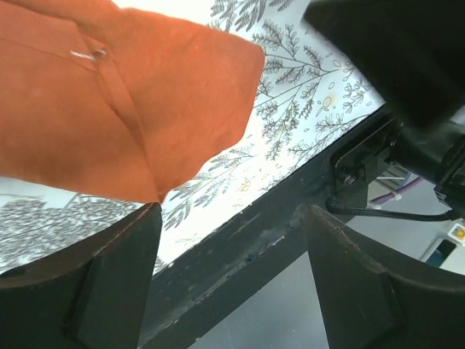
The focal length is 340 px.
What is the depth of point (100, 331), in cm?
8.5
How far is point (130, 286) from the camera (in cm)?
10.9
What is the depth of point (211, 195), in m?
0.251
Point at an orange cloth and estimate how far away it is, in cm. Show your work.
Position in the image: (98, 99)
Endpoints: (84, 192), (117, 7)
Size in the image = sqrt((117 - 84)^2 + (192 - 7)^2) = 188 px
Actual size: about 9.4 cm
Distance = focal length * actual size / size in the image = 340 * 9.4 / 188 = 17.0 cm
